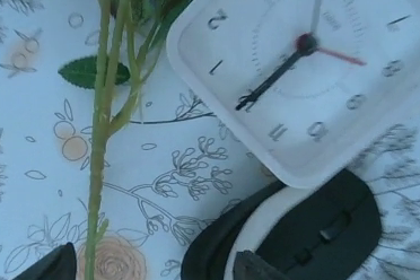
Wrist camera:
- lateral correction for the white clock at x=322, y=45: Right.
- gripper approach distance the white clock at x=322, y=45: 2.6in.
